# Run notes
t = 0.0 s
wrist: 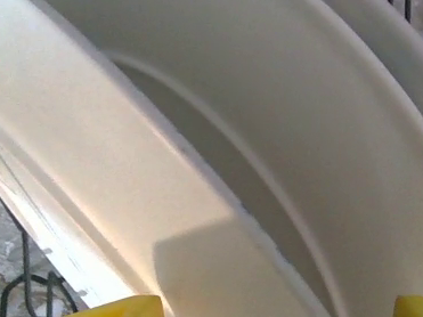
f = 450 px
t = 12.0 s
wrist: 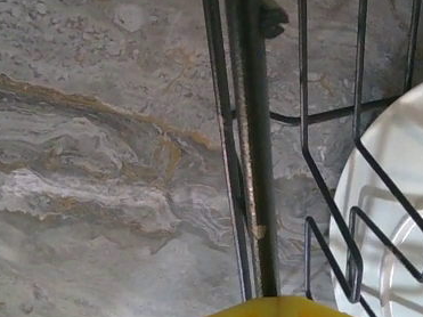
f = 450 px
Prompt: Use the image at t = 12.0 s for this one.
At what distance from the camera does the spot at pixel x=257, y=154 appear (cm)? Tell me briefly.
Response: Approximately 7.6 centimeters.

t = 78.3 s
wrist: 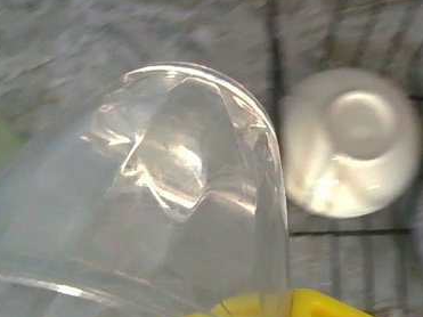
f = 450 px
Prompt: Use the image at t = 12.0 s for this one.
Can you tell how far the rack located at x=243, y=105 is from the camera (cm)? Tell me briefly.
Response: 7.3 centimeters or so.

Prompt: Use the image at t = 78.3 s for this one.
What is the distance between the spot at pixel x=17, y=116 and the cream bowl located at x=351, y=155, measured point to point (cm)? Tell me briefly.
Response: About 27.3 centimeters, straight-line.

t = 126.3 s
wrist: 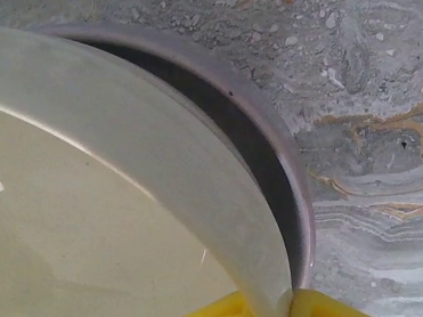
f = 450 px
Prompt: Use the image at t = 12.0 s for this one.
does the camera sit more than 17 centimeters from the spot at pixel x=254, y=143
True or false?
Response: false

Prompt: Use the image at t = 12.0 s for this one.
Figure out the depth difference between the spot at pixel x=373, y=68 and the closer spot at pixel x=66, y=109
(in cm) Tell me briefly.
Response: It's 2.8 centimeters deeper.

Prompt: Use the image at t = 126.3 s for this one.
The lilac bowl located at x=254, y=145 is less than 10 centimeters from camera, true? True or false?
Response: false

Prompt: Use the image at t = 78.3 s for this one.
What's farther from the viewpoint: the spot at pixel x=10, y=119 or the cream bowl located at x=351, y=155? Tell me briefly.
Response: The spot at pixel x=10, y=119, it's more distant.

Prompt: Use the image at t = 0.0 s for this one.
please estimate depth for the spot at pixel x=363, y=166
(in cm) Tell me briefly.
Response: Depth: 9.4 centimeters.

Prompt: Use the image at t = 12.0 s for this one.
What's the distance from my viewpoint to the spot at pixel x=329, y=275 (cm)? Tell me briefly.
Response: 28.0 centimeters or so.

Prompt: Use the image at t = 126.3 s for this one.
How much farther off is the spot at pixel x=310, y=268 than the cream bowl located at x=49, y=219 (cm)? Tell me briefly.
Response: Close to 5.1 centimeters.

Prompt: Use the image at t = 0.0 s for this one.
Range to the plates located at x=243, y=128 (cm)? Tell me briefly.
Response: I'd estimate 10.8 centimeters.

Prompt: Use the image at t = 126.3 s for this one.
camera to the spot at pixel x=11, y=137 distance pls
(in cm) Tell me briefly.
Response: The spot at pixel x=11, y=137 sits about 12.0 centimeters away.

